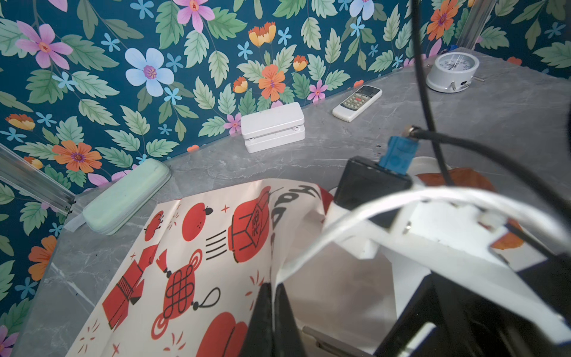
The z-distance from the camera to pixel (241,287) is 149 millimetres.
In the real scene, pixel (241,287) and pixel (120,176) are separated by 553 millimetres, point to point.
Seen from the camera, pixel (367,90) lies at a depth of 502 millimetres.
